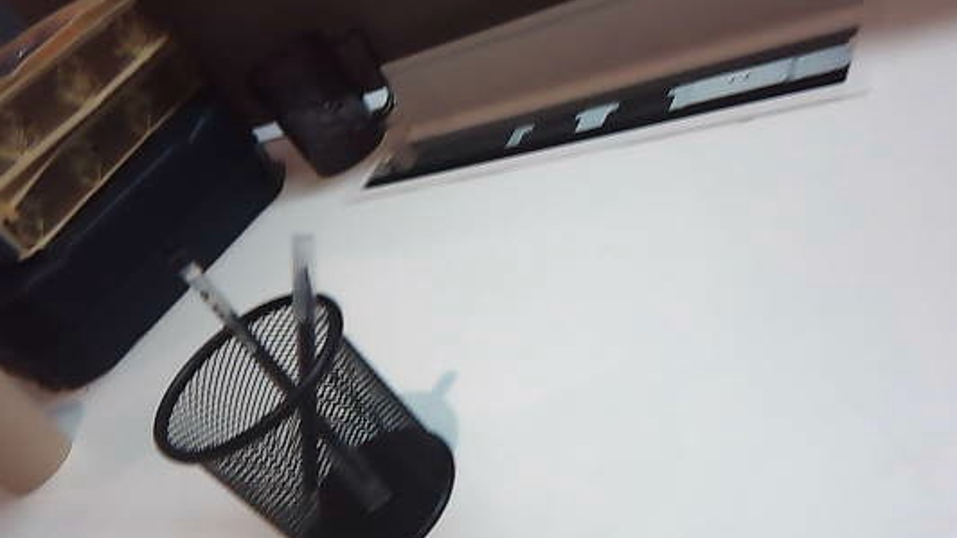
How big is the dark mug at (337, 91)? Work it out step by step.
Physical size ≈ 9.9 cm
Edges: (283, 131), (376, 64)
Size in the image = √((376 - 283)² + (131 - 64)²) = 115 px
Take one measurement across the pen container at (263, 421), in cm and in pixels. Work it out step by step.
Physical size ≈ 12.9 cm
Edges: (204, 344), (438, 517)
Size in the image = √((438 - 204)² + (517 - 344)²) = 291 px
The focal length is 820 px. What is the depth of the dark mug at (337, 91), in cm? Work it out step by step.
Depth = focal length · physical size / size in the image = 820 · 9.9 / 115 = 70.6 cm
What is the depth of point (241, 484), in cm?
32.1
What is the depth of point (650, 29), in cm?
56.1
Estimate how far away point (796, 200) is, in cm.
39.7
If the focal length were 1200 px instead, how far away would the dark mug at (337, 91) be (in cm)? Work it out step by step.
Depth = focal length · physical size / size in the image = 1200 · 9.9 / 115 = 103.3 cm
